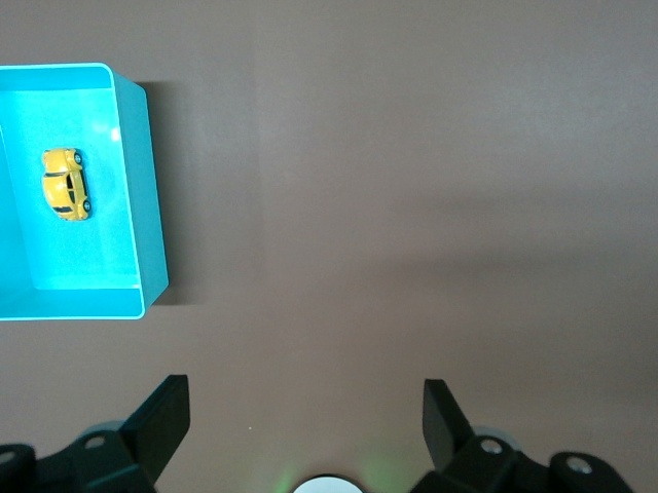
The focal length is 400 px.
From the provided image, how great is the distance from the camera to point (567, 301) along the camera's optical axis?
621 mm

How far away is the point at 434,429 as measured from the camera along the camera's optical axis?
0.134 metres

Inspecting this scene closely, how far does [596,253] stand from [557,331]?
5.34 inches

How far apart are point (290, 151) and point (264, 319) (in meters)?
0.266

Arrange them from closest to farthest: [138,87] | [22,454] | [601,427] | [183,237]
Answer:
1. [22,454]
2. [138,87]
3. [183,237]
4. [601,427]

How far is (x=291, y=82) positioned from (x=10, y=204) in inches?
18.25

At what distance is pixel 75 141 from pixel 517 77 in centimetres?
64.2

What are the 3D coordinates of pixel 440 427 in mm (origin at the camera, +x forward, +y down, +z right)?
(124, 55, 34)

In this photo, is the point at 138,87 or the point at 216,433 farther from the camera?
the point at 216,433

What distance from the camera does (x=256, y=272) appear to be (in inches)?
24.40

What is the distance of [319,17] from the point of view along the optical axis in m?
0.534

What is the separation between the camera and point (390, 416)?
0.675 meters

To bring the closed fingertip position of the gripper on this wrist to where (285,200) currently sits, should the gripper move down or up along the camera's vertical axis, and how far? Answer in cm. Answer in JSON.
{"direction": "up", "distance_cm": 13.7}

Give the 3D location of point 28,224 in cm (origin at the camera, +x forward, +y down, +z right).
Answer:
(61.5, -4.1, -47.3)

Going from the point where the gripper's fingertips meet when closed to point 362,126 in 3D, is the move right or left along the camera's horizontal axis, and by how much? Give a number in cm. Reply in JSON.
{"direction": "right", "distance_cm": 5.3}

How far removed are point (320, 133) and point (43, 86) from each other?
39.0 cm

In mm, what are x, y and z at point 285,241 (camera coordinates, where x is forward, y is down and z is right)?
(608, -14, -71)

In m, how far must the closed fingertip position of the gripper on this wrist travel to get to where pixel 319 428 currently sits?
0.573

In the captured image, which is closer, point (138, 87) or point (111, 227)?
point (138, 87)

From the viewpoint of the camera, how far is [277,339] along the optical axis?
2.117 feet

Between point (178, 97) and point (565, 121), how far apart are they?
550mm

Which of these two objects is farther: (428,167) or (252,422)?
(252,422)

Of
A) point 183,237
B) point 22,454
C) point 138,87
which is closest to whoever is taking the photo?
point 22,454

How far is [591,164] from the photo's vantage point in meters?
0.572

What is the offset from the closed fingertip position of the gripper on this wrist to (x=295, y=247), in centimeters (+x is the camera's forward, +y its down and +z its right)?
(44.5, -6.8, -4.6)

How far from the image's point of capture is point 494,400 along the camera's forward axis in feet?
2.177

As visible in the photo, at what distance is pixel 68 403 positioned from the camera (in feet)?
2.232
